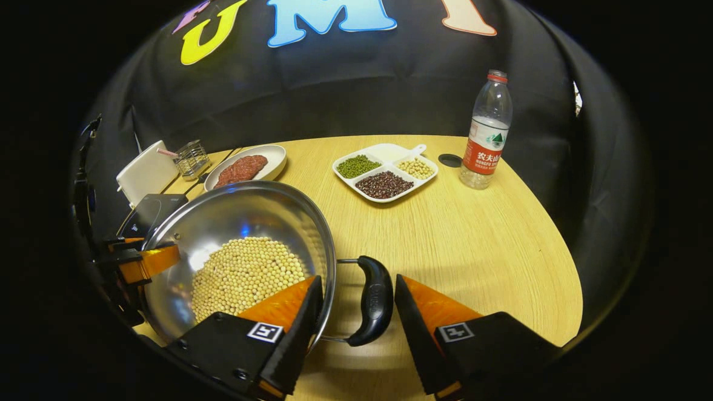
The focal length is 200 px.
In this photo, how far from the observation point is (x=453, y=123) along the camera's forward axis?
474 mm

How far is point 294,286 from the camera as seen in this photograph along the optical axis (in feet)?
0.420

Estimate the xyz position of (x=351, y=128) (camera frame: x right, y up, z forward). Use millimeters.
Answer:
(-15, 236, 531)

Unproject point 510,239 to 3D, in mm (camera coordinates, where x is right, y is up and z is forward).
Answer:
(212, -62, 201)

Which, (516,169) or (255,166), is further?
(516,169)

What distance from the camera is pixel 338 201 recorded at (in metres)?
0.311

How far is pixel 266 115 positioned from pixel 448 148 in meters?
0.541

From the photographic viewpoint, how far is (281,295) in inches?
4.44

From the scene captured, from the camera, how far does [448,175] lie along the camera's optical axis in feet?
1.092

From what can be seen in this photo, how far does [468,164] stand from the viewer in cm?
28.0

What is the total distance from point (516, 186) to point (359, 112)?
44.4 centimetres

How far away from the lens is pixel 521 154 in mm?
444

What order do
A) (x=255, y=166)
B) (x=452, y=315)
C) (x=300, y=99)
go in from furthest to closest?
(x=300, y=99) > (x=255, y=166) > (x=452, y=315)

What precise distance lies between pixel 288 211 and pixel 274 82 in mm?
490

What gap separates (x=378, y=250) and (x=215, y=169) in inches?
17.83

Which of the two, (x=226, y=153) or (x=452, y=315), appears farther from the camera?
(x=226, y=153)

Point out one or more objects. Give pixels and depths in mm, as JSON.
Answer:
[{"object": "bean-filled steel pot", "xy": [244, 218], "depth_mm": 248}]

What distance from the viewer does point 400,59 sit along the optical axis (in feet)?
1.213
